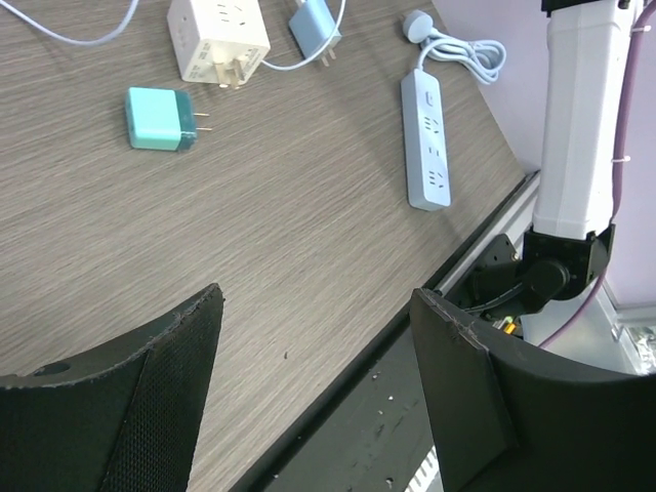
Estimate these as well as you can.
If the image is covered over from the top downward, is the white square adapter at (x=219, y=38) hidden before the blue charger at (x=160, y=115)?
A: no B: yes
B: yes
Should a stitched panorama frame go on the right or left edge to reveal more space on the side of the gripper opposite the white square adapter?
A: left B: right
B: right
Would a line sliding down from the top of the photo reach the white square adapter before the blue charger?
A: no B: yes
B: yes
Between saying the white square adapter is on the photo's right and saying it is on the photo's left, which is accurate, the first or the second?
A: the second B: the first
A: the second
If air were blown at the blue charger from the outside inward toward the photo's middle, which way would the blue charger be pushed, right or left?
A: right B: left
A: right
